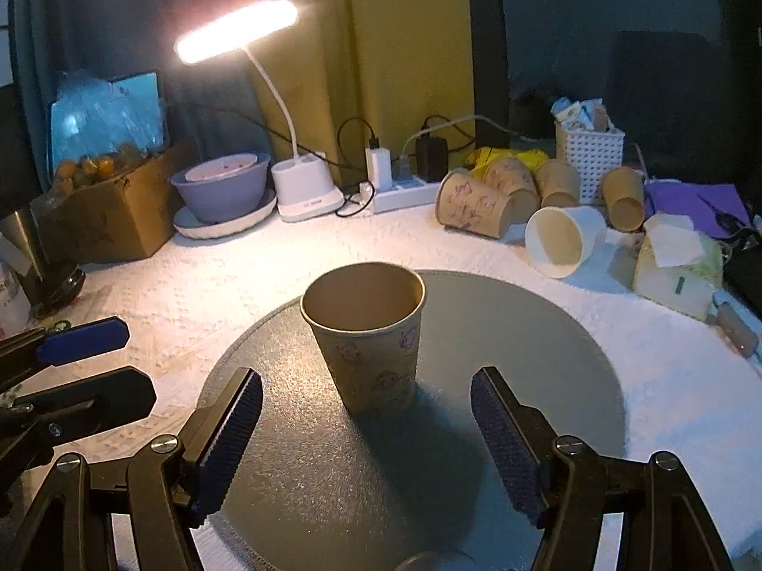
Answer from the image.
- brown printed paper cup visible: 1
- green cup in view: 0
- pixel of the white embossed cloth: 207,297
